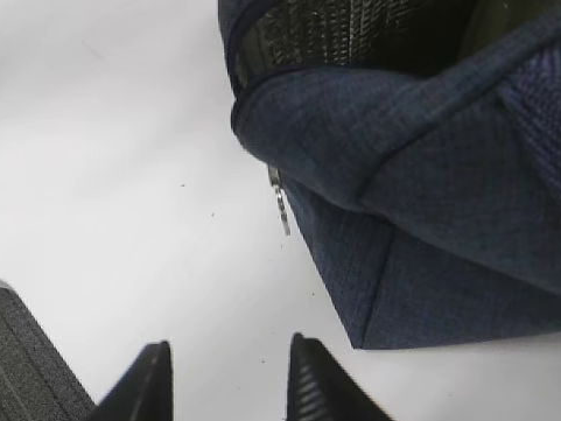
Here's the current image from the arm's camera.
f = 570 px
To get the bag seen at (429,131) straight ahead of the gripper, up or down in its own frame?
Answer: Up
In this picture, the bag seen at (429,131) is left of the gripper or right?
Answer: Right
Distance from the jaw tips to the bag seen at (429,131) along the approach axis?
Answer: 0.04 metres
